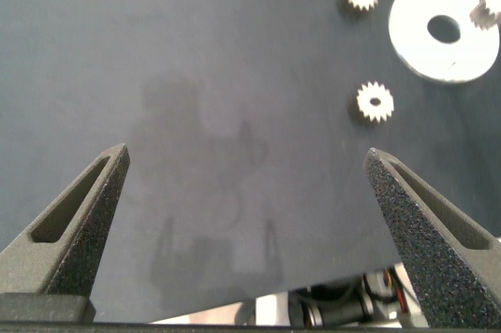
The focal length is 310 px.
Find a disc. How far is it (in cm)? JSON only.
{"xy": [465, 52], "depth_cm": 37.8}
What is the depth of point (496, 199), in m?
0.35
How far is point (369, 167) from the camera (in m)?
0.12
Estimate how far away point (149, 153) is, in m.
0.34
